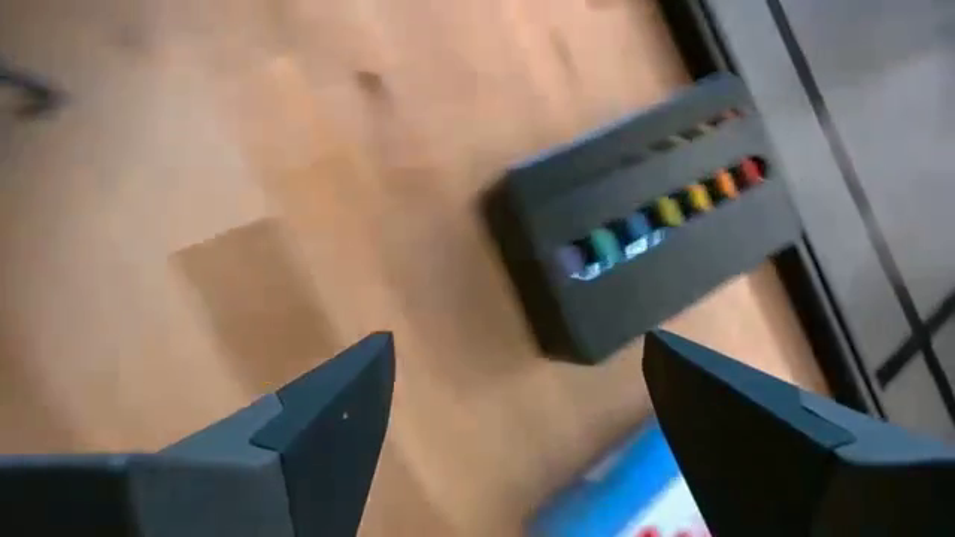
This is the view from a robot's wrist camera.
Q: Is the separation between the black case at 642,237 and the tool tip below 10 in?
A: yep
